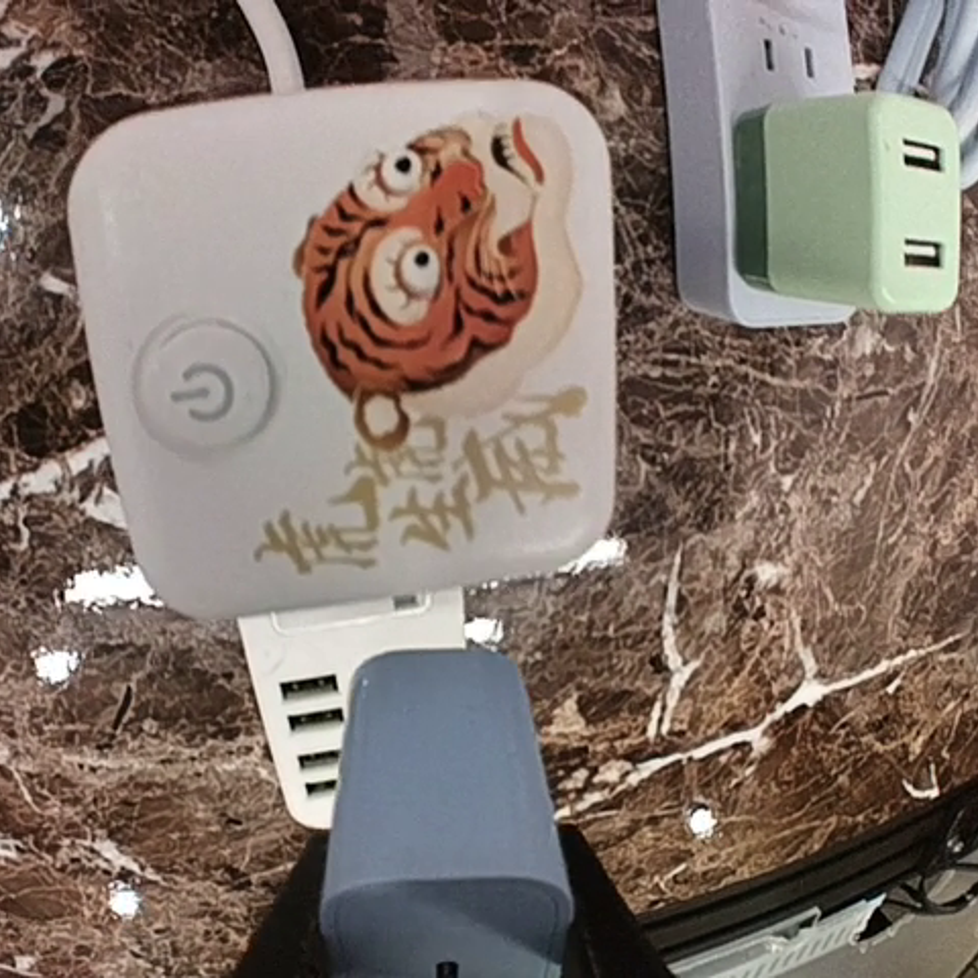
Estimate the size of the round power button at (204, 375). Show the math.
Real size: about 1.3 cm
Edges: (204, 320), (204, 449)
Size in pixels = 449 - 320 = 129 px
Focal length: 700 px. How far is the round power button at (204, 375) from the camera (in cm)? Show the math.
Distance = focal length * real size / size in pixels = 700 * 1.3 / 129 = 7.1 cm
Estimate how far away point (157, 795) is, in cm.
18.7
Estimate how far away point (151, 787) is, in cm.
18.6
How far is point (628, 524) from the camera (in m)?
0.189
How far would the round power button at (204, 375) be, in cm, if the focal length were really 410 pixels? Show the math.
Distance = focal length * real size / size in pixels = 410 * 1.3 / 129 = 4.1 cm
